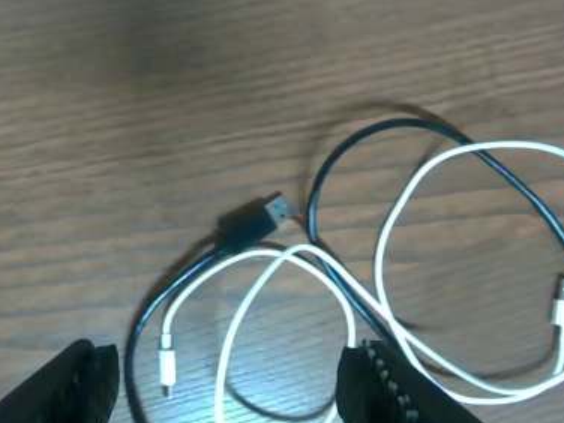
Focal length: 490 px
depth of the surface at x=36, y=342 235 millimeters
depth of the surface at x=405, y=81 278 millimeters
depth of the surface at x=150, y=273 247 millimeters
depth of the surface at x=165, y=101 252 millimeters
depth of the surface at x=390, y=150 275 millimeters
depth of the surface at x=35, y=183 237 millimeters
